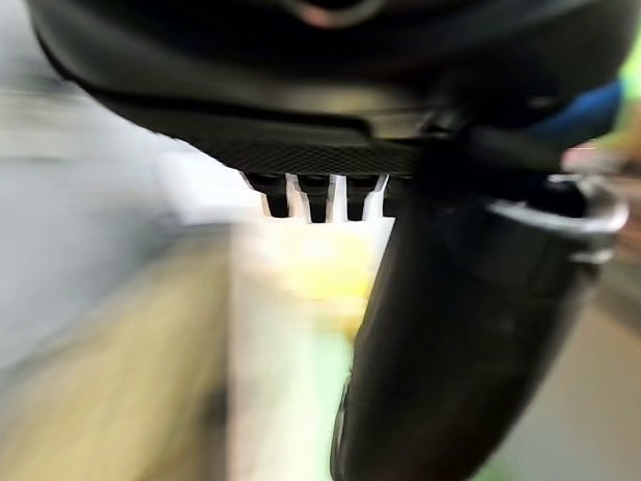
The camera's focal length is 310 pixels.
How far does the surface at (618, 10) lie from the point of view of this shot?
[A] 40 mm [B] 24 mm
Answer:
[A]
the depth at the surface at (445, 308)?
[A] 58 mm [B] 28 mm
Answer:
[A]
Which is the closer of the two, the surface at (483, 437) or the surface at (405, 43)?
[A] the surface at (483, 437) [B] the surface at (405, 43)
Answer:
[B]
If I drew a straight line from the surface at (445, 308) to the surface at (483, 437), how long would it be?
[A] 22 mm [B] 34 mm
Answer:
[B]
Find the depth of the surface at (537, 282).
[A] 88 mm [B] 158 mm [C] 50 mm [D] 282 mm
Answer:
[C]
